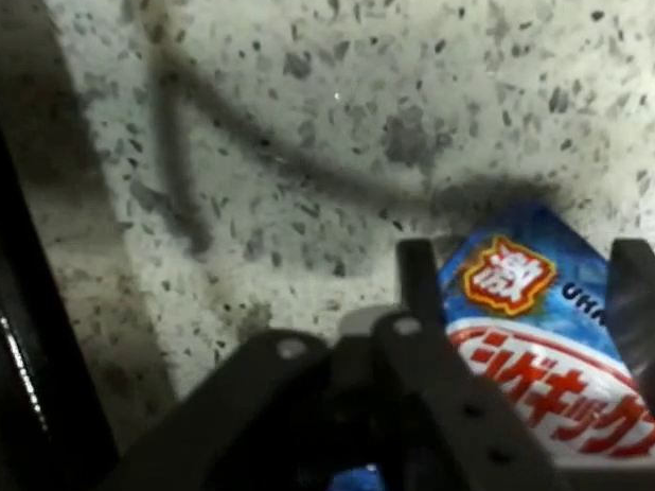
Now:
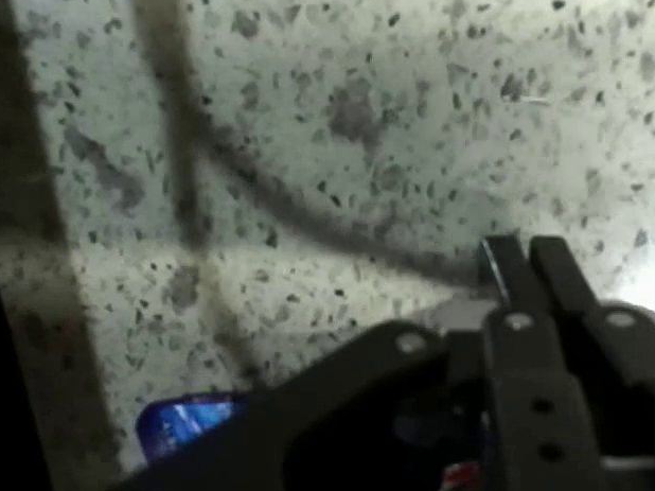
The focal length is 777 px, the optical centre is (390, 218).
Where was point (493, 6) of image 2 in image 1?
[534, 24]
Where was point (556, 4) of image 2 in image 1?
[596, 16]
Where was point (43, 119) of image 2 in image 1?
[109, 176]
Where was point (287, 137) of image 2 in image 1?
[346, 170]
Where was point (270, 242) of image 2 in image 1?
[338, 272]
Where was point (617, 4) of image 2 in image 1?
[653, 10]
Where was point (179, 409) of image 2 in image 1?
hidden
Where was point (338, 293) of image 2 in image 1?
hidden
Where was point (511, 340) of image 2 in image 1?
on the gripper
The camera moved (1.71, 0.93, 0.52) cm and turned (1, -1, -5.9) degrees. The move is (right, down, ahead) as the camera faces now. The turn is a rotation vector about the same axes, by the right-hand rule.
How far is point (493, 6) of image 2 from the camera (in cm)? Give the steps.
In image 1: (534, 24)
Lens distortion: small
With the camera's turn undone = (534, 24) rotated by (-1, 1, 5.9) degrees = (566, 54)
Disparity in x = 566 - 493 = 73 px
Pixels from centre = 566 - 390 = 176 px
Depth = (focal length · move right - pixels from centre · move ahead) / disparity = (777 · 1.71 - 176 · 0.52) / 73 = (1328.67 - 91.52) / 73 = 1237.15 / 73 = 16.9 cm
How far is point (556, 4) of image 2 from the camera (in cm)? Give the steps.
In image 1: (596, 16)
Lens distortion: small
With the camera's turn undone = (596, 16) rotated by (-1, 1, 5.9) degrees = (629, 52)
Disparity in x = 629 - 556 = 73 px
Pixels from centre = 629 - 390 = 239 px
Depth = (focal length · move right - pixels from centre · move ahead) / disparity = (777 · 1.71 - 239 · 0.52) / 73 = (1328.67 - 124.28) / 73 = 1204.39 / 73 = 16.5 cm
